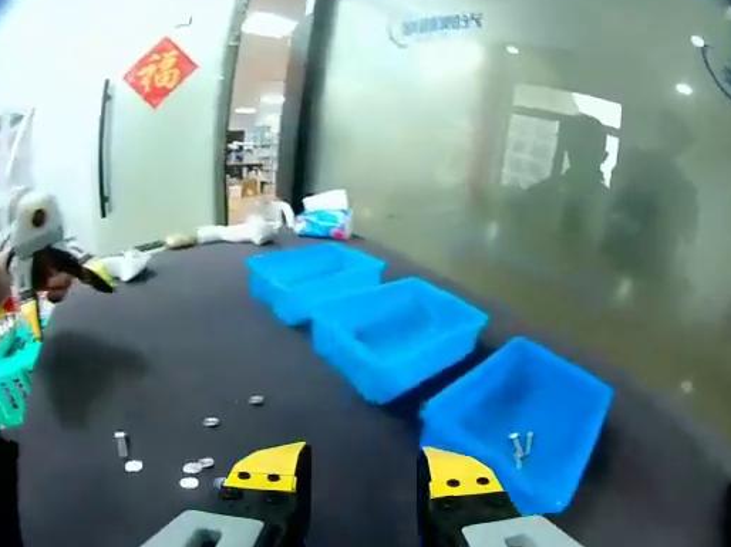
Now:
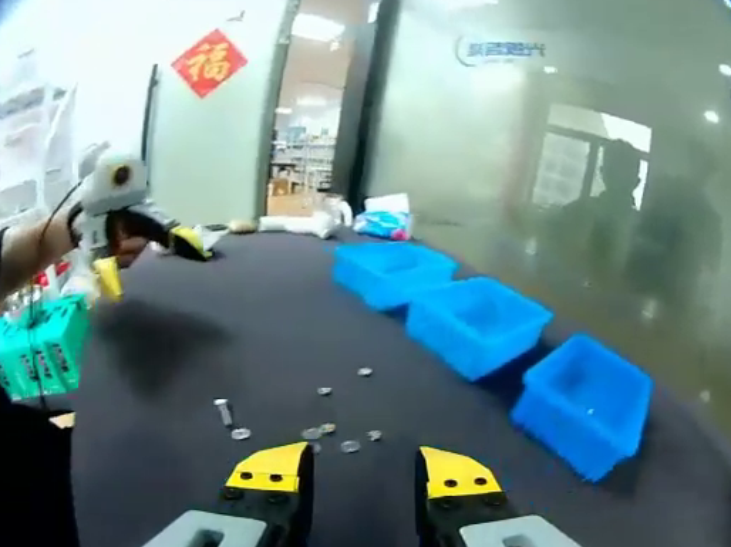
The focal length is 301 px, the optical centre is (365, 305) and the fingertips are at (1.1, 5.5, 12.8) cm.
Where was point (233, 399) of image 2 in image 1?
[133, 430]
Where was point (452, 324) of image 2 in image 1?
[348, 345]
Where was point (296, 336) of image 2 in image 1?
[202, 360]
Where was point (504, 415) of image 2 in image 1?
[410, 442]
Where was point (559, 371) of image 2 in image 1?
[491, 385]
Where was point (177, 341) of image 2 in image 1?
[98, 372]
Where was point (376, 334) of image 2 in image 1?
[281, 353]
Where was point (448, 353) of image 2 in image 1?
[352, 374]
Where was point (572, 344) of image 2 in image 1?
[509, 349]
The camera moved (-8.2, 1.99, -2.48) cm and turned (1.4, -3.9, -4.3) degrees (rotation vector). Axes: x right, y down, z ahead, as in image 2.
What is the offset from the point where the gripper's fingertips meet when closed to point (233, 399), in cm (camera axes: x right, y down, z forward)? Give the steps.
Same point in image 1: (133, 430)
Lens distortion: too large to triangulate
Depth by eye ≈ 21.5 cm
Right of the camera ≈ -10.5 cm
Down from the camera ≈ 7.4 cm
Offset = (right, down, depth) − fingertips = (-10.5, 7.4, 21.5) − (1.1, 5.5, 12.8) = (-11.6, 1.9, 8.7) cm
Is that point where the fingertips would close? no
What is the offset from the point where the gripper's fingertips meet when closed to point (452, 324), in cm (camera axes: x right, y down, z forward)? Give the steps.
Same point in image 1: (348, 345)
Lens distortion: small
Corrected for the turn = (348, 345) rotated by (-1.4, 3.9, 4.3) degrees = (365, 352)
Disparity in x = 365 − 452 = -87 px
Pixels from centre = 365 − 365 = 0 px
Depth = (focal length × move right − pixels from centre × move ahead) ÷ disparity = (301 × (-8.2) − 0 × (-2.48)) ÷ (-87) = (-2468.2 − 0) ÷ (-87) = -2468.2 ÷ (-87) = 28.4 cm
Right of the camera ≈ 8.5 cm
Down from the camera ≈ 1.8 cm
Offset = (right, down, depth) − fingertips = (8.5, 1.8, 28.4) − (1.1, 5.5, 12.8) = (7.4, -3.7, 15.6) cm
Is that point where the fingertips would close? no
